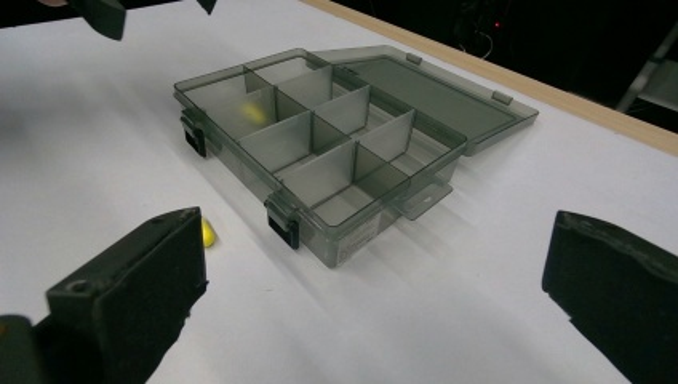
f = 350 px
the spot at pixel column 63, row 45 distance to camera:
17 inches
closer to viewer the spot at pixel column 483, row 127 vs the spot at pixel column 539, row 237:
The spot at pixel column 539, row 237
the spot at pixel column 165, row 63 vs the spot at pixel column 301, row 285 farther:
The spot at pixel column 165, row 63
